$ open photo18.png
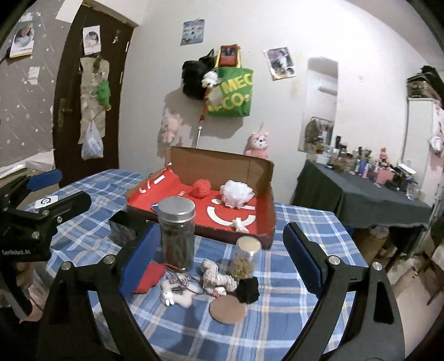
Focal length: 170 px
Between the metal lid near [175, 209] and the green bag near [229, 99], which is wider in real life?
the green bag
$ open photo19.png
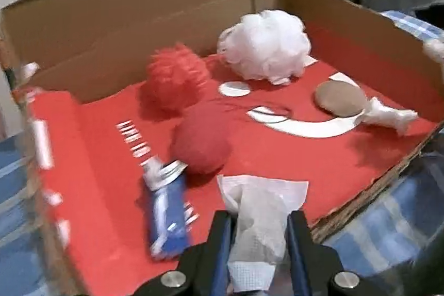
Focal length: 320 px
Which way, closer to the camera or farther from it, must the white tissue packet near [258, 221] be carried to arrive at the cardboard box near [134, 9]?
farther
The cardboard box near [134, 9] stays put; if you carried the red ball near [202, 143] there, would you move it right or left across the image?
left
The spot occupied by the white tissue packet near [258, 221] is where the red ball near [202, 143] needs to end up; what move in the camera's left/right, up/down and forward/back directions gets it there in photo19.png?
0.042m to the right, 0.027m down, 0.119m back
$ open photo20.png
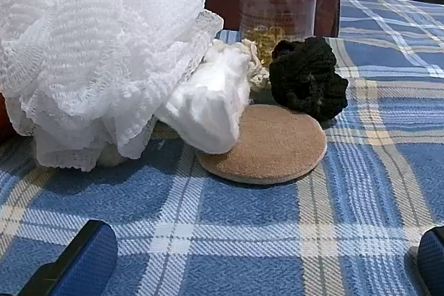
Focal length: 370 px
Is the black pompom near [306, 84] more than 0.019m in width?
yes
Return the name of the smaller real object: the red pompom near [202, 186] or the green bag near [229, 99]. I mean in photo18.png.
the red pompom
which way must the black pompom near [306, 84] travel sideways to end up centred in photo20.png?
left
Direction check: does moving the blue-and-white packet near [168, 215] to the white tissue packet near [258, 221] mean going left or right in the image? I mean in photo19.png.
right
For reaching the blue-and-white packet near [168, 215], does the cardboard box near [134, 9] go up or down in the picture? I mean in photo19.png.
down
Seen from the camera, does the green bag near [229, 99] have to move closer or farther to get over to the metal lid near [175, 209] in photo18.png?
closer
